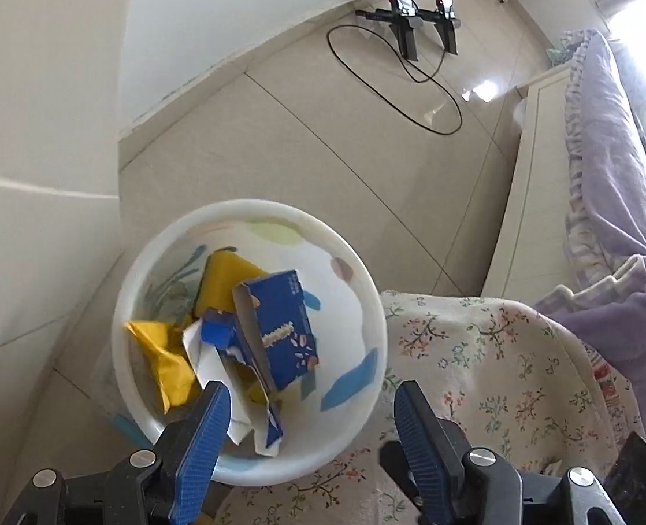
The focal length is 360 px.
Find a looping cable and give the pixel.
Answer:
(394, 87)

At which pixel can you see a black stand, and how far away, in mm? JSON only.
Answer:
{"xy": [412, 21], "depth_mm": 812}

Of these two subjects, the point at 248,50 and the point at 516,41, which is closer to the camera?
the point at 248,50

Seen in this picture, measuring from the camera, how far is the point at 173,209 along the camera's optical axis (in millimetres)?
512

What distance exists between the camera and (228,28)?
16.02 inches

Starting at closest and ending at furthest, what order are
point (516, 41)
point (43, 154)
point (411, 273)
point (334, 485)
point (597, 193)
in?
1. point (43, 154)
2. point (334, 485)
3. point (597, 193)
4. point (411, 273)
5. point (516, 41)

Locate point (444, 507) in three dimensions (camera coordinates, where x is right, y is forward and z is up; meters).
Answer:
(0.026, 0.059, -0.051)

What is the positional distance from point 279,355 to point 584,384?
0.343m

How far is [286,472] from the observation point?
20.2cm

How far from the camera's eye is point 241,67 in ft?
1.930

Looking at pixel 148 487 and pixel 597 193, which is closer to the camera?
pixel 148 487

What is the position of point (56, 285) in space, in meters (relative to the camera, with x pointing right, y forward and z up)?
(-0.222, 0.236, -0.013)

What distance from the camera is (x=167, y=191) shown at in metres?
0.512

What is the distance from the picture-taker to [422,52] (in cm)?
96.5

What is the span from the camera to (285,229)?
262 millimetres

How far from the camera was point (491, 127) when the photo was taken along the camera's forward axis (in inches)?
42.66

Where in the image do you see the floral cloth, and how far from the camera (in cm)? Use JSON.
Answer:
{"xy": [470, 347], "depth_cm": 29.9}

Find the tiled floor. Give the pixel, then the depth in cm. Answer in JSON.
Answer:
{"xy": [325, 151], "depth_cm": 68.4}

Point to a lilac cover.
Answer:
[614,151]

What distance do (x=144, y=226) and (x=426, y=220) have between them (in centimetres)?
59.3

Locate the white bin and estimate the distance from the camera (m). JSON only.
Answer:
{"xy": [126, 307], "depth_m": 0.184}

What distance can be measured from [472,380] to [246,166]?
1.594 feet

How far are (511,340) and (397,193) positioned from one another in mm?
488
